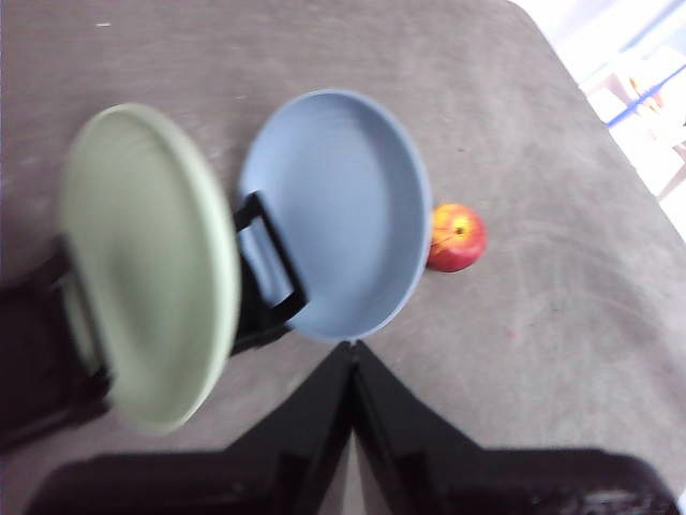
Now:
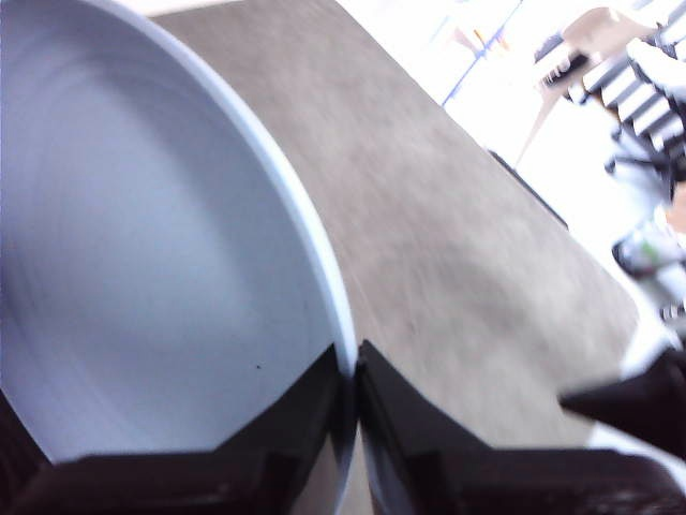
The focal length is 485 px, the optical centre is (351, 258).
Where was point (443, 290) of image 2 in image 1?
[587, 287]
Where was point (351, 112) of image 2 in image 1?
[530, 112]
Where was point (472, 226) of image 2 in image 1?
[621, 242]
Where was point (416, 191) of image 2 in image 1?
[576, 196]
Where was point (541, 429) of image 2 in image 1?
[655, 436]
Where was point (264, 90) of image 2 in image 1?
[462, 76]
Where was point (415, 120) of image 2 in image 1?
[584, 135]
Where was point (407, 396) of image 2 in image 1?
on the gripper
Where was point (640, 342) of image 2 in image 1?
out of view
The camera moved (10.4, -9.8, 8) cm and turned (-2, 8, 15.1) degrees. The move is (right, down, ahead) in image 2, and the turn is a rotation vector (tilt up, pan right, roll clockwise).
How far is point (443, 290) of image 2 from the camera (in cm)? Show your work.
In image 1: (587, 287)
Lens distortion: small
Corrected for the turn = (587, 287) rotated by (2, -8, -15.1) degrees = (506, 219)
Parallax in y = 219 − 290 = -71 px
Pixels from centre = 219 − 258 = -39 px
Depth = (focal length × move down − pixels from centre × move ahead) ÷ parallax = (485 × (-9.8) − (-39) × 8) ÷ (-71) = (-4753 − (-312)) ÷ (-71) = -4441 ÷ (-71) = 62.5 cm
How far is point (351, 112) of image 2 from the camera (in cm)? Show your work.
In image 1: (530, 112)
Lens distortion: small
Corrected for the turn = (530, 112) rotated by (2, -8, -15.1) degrees = (414, 67)
Parallax in x = 414 − 351 = 63 px
Pixels from centre = 414 − 351 = 63 px
Depth = (focal length × move right − pixels from centre × move ahead) ÷ parallax = (485 × 10.4 − 63 × 8) ÷ 63 = (5044 − 504) ÷ 63 = 4540 ÷ 63 = 72.1 cm
